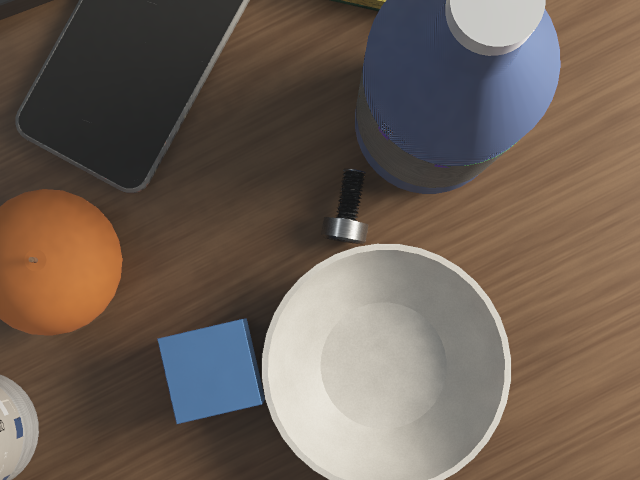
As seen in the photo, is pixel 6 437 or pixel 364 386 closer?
pixel 6 437

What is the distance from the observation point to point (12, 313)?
0.71m

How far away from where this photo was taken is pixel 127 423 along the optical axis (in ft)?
2.50

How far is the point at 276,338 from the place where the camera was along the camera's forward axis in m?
0.73

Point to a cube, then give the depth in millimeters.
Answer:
(211, 371), 720 millimeters

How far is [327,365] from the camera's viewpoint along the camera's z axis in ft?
2.49

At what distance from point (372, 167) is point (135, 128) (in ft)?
0.40

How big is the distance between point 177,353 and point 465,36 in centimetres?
30.0

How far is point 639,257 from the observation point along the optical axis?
76.5 centimetres

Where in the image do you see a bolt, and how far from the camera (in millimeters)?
(347, 211), 750 millimeters

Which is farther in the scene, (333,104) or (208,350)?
(333,104)

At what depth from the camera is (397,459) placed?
29.26 inches

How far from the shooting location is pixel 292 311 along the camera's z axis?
0.74 metres

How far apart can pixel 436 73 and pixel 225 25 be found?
248 millimetres

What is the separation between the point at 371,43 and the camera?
0.58 metres

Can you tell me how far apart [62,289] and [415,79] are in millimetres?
233

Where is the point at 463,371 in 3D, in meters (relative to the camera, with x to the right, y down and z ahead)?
(0.072, 0.066, 0.752)

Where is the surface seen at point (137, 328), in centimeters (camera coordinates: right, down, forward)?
(-9.3, 4.5, 76.3)
